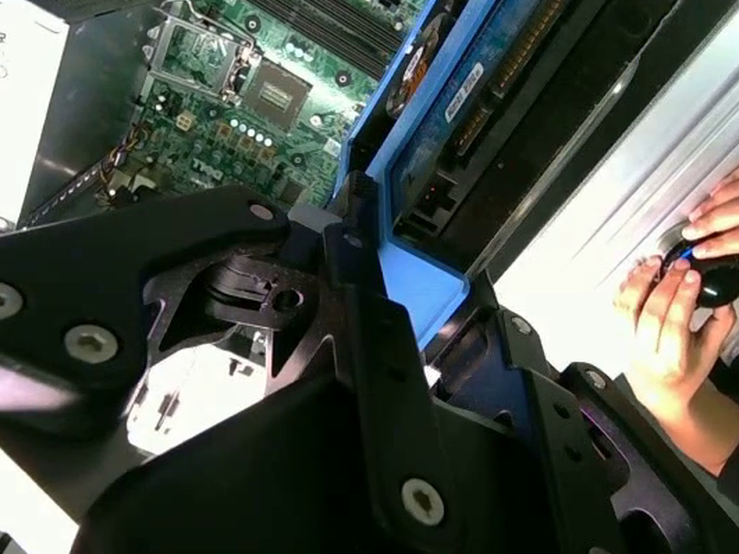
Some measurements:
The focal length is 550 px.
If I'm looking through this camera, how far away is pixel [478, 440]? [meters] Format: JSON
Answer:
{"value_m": 0.089}
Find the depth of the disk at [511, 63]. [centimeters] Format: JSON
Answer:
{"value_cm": 12.1}
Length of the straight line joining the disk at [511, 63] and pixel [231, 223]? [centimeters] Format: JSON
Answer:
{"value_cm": 7.1}
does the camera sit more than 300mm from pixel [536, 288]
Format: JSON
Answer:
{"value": true}
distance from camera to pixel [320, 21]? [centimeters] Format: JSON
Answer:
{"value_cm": 38.3}
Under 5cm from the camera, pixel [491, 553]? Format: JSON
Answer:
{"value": false}
